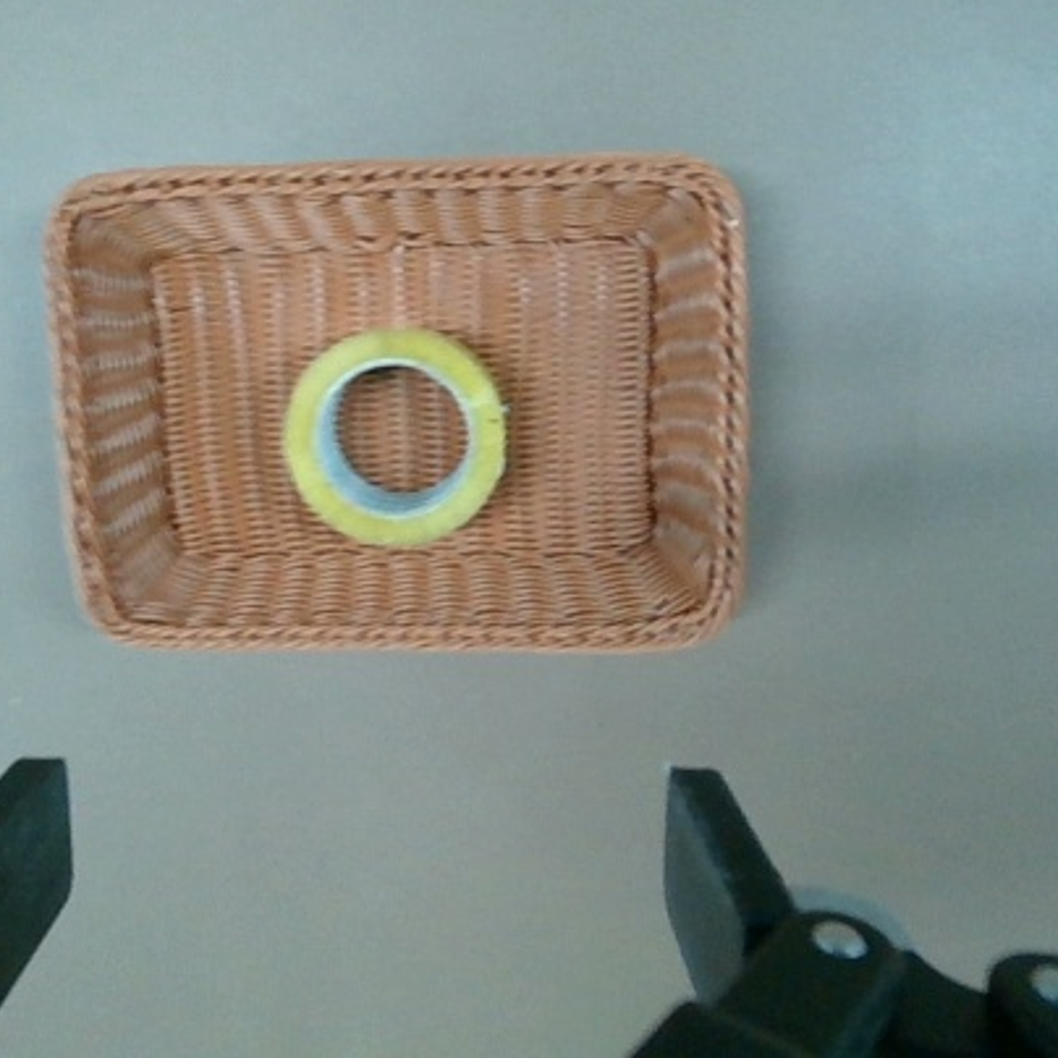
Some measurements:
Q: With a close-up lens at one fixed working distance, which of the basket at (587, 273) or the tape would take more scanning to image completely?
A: the basket
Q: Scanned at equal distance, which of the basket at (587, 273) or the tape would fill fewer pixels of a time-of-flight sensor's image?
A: the tape
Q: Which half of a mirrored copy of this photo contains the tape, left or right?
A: right
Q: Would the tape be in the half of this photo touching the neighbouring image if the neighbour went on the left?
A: yes
